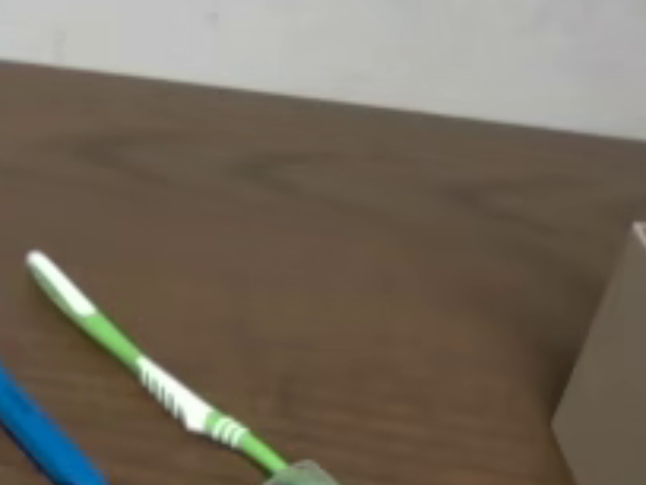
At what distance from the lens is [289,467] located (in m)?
0.34

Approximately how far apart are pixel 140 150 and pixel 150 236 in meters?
0.08

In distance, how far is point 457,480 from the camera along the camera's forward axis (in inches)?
14.52

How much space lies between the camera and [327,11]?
603 mm

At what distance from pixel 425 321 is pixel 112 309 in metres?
0.14

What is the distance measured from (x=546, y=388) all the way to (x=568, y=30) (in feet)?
0.91

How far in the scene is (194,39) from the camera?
23.71 inches

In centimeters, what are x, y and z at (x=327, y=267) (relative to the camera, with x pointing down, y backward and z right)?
(1.1, -47.2, 0.1)

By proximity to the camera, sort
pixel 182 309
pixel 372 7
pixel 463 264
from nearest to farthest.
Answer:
pixel 182 309
pixel 463 264
pixel 372 7

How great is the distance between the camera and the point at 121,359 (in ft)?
1.23

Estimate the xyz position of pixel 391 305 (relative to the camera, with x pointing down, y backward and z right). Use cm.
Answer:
(2.7, -45.4, 2.8)

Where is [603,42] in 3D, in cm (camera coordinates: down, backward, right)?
(-12.0, -63.1, 16.6)

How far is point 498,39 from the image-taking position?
623mm

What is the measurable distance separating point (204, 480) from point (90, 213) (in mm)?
171

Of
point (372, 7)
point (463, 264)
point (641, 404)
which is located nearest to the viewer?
point (641, 404)

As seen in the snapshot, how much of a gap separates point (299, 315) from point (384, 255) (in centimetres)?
7.2

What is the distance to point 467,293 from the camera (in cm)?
47.7

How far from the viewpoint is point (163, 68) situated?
0.61 metres

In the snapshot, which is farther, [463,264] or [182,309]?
[463,264]

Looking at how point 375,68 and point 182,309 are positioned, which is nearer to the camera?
point 182,309

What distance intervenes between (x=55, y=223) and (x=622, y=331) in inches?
9.73

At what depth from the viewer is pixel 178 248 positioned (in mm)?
460
